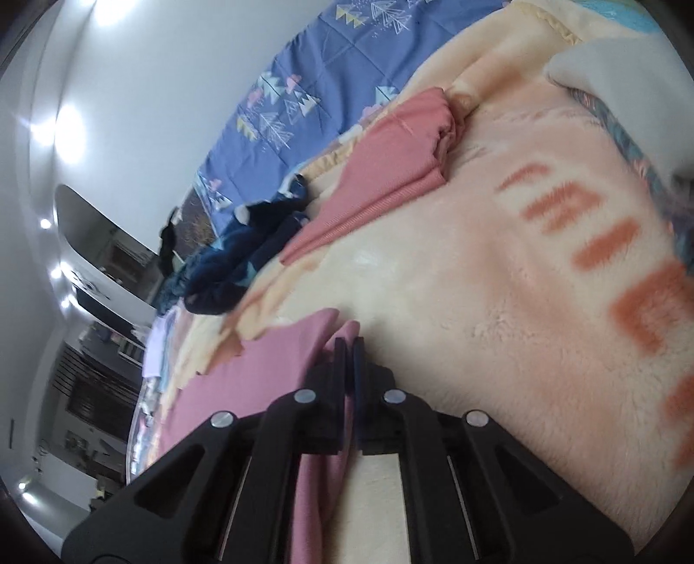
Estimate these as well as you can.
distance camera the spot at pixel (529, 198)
Approximately 0.091 m.
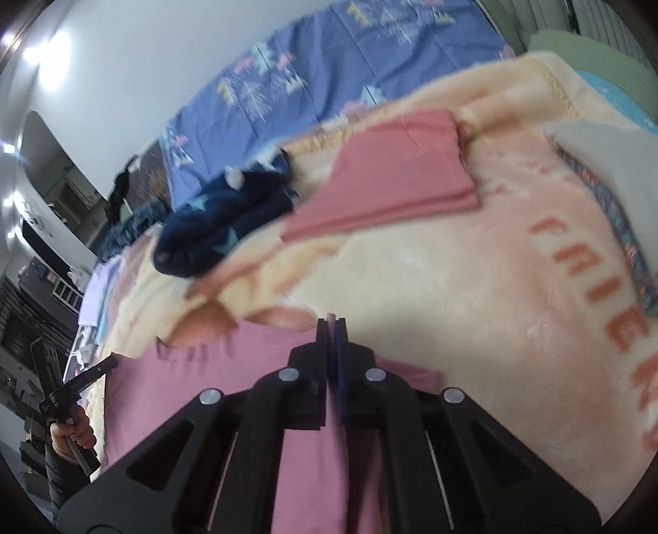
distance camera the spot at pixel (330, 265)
Approximately 0.203 m.
